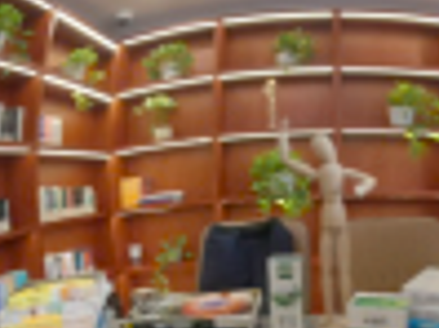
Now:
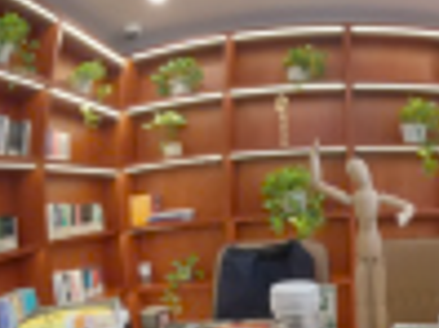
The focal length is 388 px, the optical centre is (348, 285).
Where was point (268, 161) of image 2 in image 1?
[256, 144]
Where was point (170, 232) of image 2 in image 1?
[160, 214]
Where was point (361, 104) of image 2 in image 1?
[349, 87]
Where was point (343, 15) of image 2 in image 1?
[332, 1]
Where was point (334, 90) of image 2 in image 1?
[323, 74]
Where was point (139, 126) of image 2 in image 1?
[130, 110]
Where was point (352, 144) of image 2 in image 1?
[340, 126]
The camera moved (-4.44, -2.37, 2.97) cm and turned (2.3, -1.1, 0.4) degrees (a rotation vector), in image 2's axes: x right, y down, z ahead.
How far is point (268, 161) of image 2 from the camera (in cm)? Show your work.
Same point in image 1: (256, 144)
Lens distortion: too large to triangulate
Depth by eye ≈ 253.0 cm
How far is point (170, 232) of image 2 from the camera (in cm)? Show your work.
Same point in image 1: (160, 214)
Lens distortion: too large to triangulate
Depth by eye ≈ 259.8 cm
